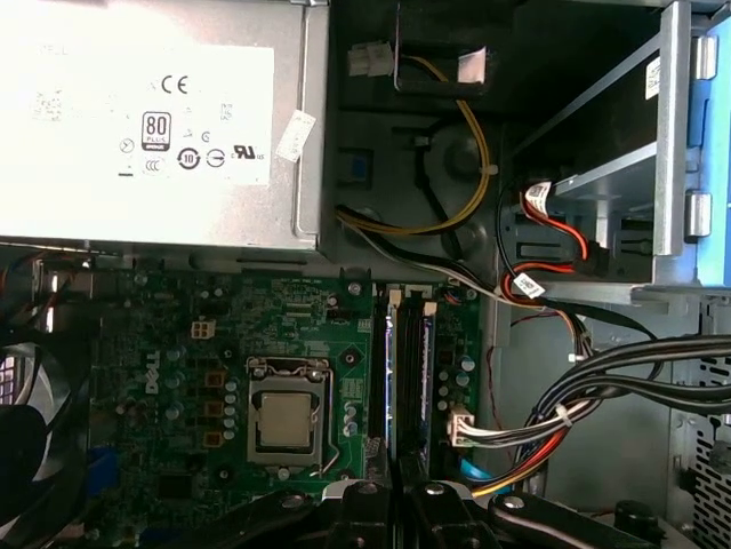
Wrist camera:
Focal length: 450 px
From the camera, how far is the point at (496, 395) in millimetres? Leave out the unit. 296
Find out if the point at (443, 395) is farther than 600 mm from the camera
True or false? false
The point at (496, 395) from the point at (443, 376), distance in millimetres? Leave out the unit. 49
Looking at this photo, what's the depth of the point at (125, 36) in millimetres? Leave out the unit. 138
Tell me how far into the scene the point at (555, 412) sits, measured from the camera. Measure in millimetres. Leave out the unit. 237
